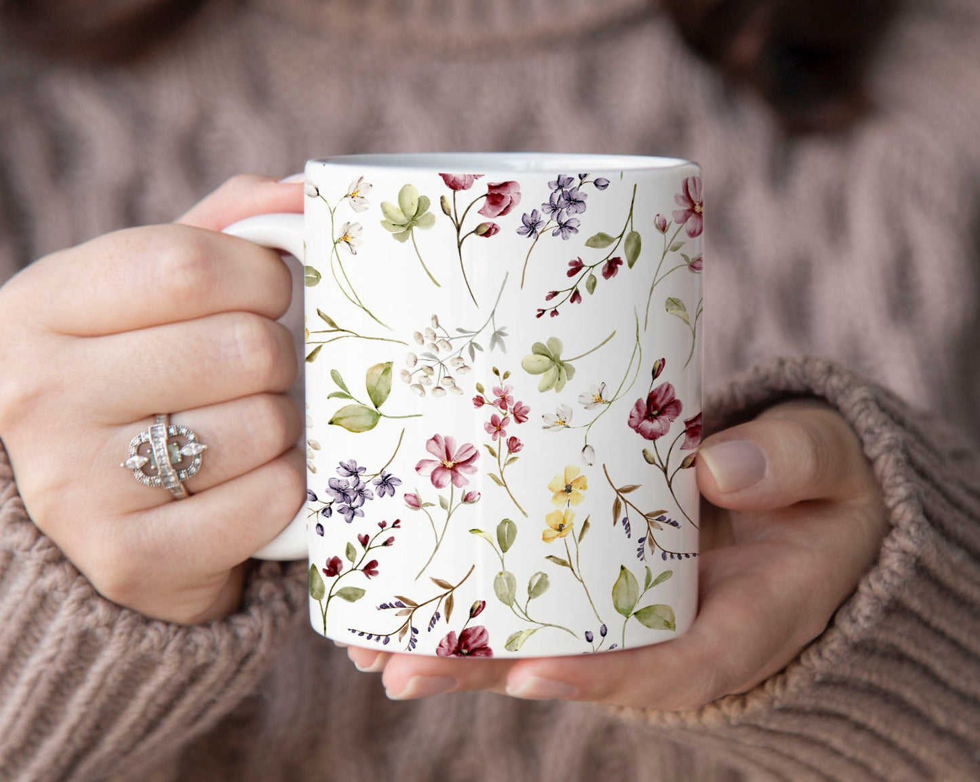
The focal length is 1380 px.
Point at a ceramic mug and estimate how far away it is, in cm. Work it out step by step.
Position in the image: (498, 400)
Endpoints: (494, 157), (506, 656)
Size in pixels = √((506 − 494)² + (656 − 157)²) = 499 px
Physical size ≈ 9.3 cm
Depth = focal length × physical size / size in pixels = 1380 × 9.3 / 499 = 25.7 cm
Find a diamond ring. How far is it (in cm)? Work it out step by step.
Position in the image: (165, 456)
Endpoints: (129, 449), (200, 464)
Size in pixels = √((200 − 129)² + (464 − 449)²) = 73 px
Physical size ≈ 1.5 cm
Depth = focal length × physical size / size in pixels = 1380 × 1.5 / 73 = 28.4 cm
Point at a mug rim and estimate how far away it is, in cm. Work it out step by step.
Position in the image: (506, 161)
Endpoints: (307, 161), (698, 164)
Size in pixels = √((698 − 307)² + (164 − 161)²) = 391 px
Physical size ≈ 8.3 cm
Depth = focal length × physical size / size in pixels = 1380 × 8.3 / 391 = 29.3 cm
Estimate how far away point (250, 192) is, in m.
0.310
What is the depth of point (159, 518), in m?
0.289
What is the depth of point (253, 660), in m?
0.319
